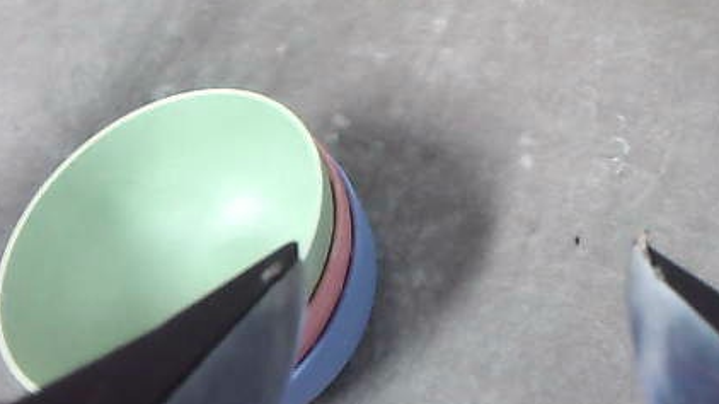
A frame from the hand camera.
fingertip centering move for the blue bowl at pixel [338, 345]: left: 5 centimetres and down: 14 centimetres
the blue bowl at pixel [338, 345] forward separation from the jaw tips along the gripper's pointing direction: 15 centimetres
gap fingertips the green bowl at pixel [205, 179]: 29 centimetres
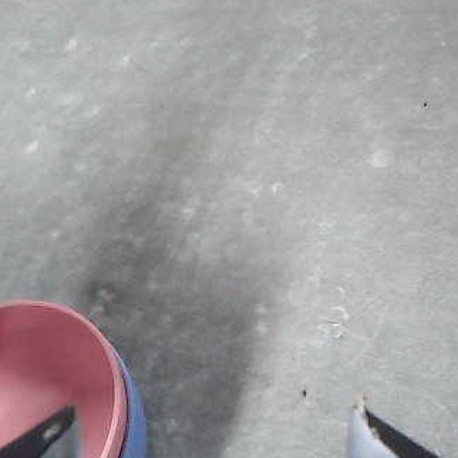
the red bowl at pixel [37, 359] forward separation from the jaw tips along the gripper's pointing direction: 24 centimetres
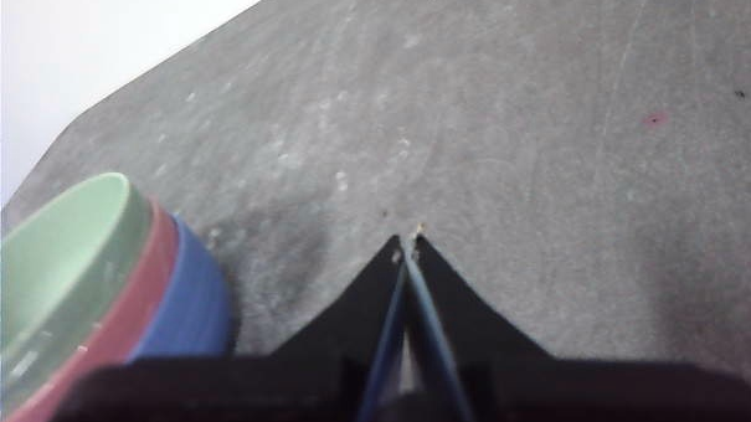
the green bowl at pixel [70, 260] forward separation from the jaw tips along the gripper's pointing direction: 18 centimetres
